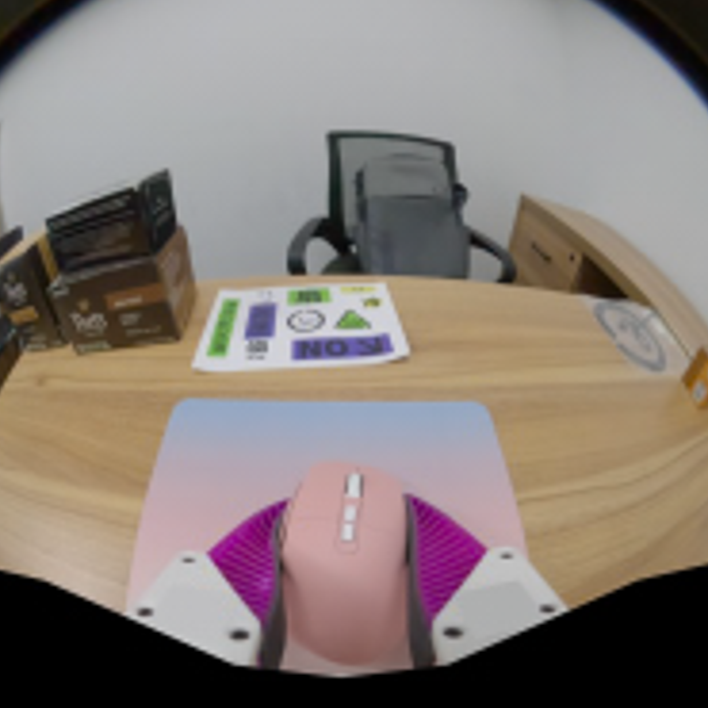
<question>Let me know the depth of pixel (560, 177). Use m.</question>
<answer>Close to 1.325m.</answer>
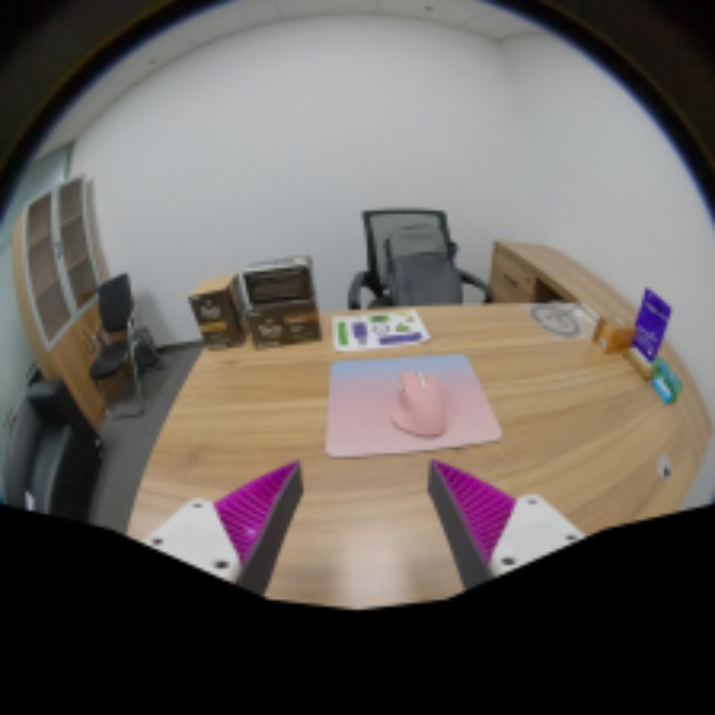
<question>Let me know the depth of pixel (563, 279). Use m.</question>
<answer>Close to 0.874m.</answer>
